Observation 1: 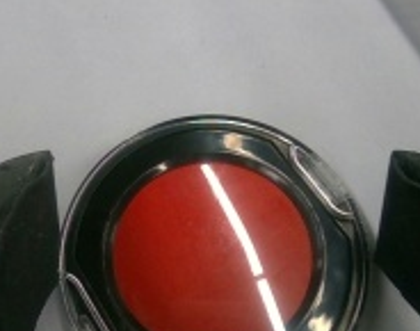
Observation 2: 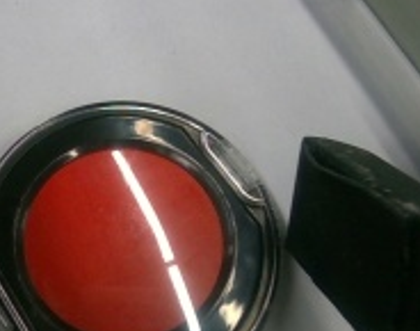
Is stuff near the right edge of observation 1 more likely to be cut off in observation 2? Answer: no
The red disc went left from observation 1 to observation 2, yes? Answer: yes
